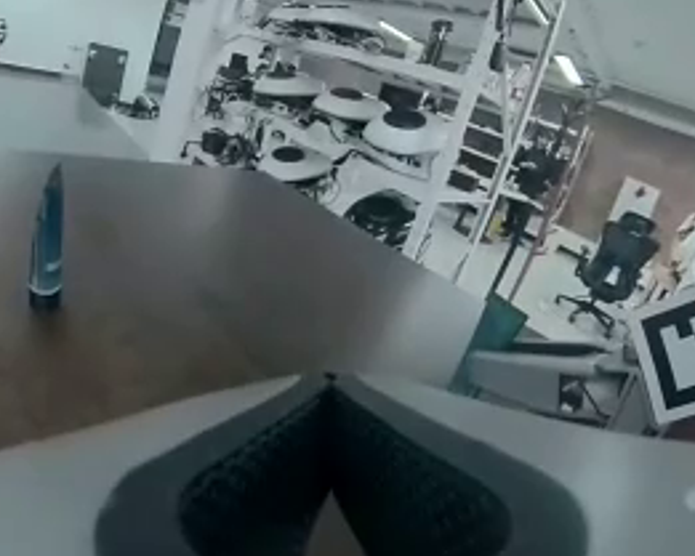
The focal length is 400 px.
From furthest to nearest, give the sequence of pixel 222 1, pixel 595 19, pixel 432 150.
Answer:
1. pixel 595 19
2. pixel 222 1
3. pixel 432 150

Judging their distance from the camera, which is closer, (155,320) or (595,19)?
(155,320)

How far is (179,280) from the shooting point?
37.3cm

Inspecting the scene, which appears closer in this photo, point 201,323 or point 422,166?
point 201,323

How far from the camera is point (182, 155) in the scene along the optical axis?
257.3cm

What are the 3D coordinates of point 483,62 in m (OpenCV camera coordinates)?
(0.452, -0.677, 1.139)

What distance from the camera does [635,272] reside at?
3.25 metres

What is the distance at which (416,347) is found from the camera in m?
0.42

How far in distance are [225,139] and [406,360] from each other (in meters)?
2.27

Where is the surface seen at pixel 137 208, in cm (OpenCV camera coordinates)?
(-26.5, -7.9, 46.5)

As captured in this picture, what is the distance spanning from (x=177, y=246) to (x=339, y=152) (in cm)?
122.1

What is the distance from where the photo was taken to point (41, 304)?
0.27 meters

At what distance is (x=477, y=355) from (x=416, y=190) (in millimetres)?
1186

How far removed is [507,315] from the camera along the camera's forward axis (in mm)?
304

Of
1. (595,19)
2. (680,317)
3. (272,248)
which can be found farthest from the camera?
(595,19)

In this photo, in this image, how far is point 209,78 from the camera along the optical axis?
94.76 inches

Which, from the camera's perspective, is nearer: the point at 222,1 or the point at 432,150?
the point at 432,150

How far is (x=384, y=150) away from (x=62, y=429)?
1417mm

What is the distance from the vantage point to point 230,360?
30.9cm

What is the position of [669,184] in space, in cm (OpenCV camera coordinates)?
(405.9, -95.6, 424.1)

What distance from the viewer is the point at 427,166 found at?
1533 millimetres

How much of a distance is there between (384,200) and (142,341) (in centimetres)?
144.4

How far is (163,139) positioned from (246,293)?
8.834ft
